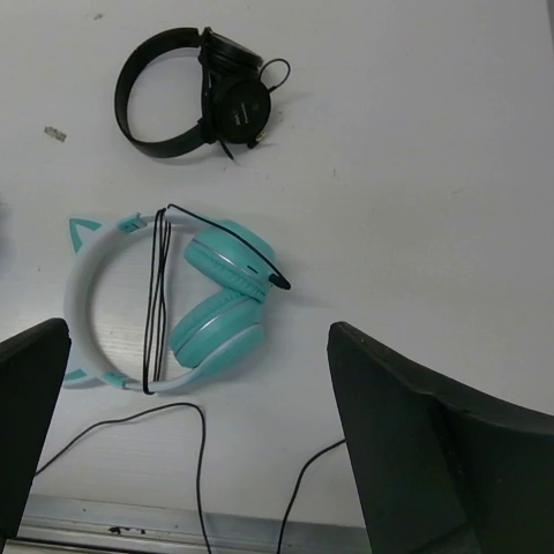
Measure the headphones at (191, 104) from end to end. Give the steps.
Real size: about 13.5 cm
Edge pixels: (169, 157), (220, 36)
Size in pixels = sqrt((220 - 169)^2 + (157 - 36)^2) = 131 px
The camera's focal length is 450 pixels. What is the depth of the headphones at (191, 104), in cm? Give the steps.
Depth = focal length * real size / size in pixels = 450 * 13.5 / 131 = 46.4 cm
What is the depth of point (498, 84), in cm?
48.6
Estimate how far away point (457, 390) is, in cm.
8.8
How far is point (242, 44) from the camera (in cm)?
52.9
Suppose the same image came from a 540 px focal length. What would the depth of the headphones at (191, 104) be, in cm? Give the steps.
Depth = focal length * real size / size in pixels = 540 * 13.5 / 131 = 55.6 cm
